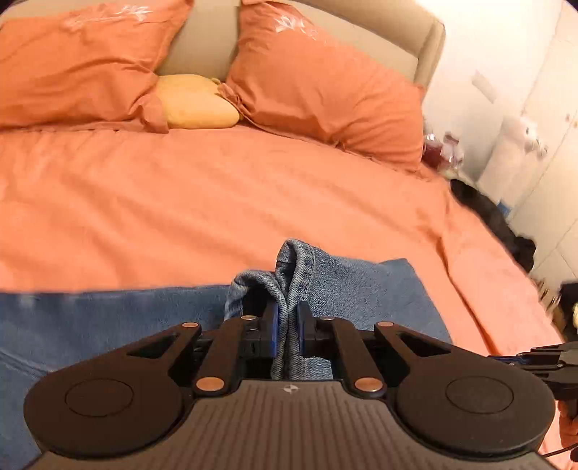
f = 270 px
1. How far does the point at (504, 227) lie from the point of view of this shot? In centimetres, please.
92.7 centimetres
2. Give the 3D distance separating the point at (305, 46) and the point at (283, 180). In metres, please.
0.415 metres
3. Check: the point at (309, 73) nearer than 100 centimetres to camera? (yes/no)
yes
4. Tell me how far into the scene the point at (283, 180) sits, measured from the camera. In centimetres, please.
46.5 centimetres
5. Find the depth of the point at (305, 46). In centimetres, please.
56.7 centimetres
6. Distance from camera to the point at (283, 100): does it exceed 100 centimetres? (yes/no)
no
